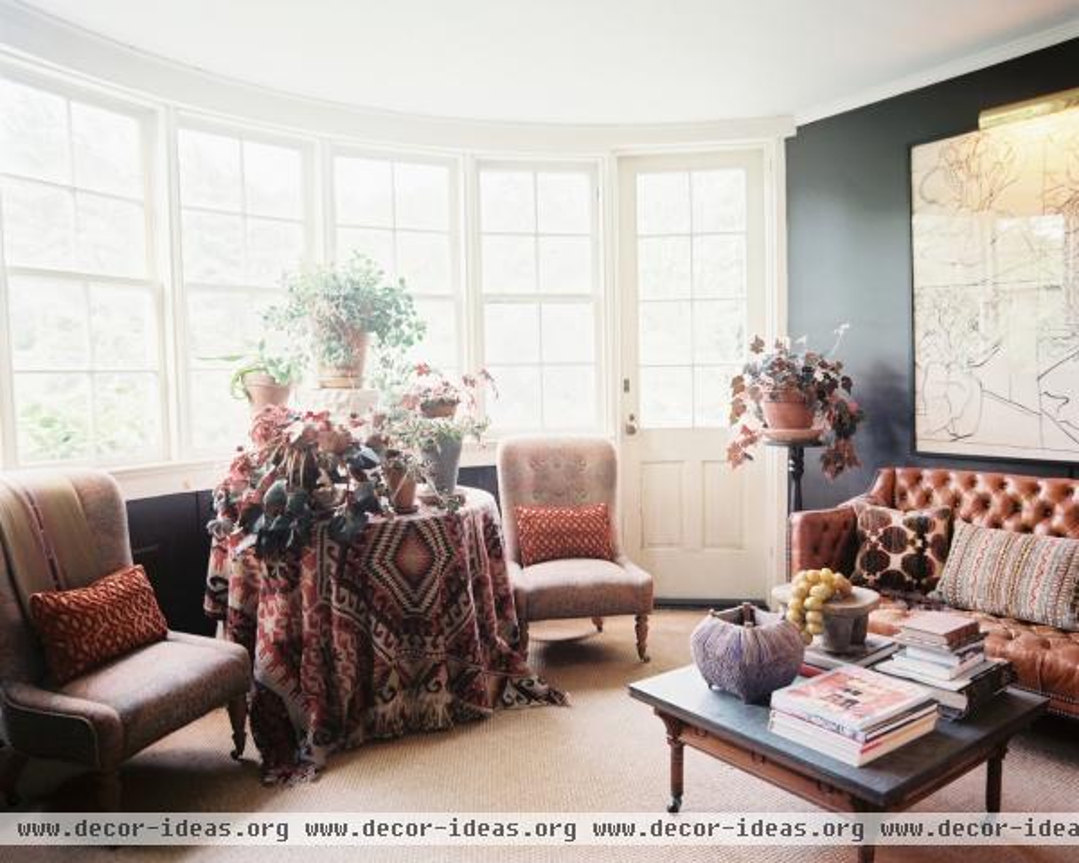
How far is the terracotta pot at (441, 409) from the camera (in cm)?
341.6
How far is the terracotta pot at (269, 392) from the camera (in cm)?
365.4
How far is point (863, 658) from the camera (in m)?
2.463
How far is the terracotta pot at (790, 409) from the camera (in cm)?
389.1
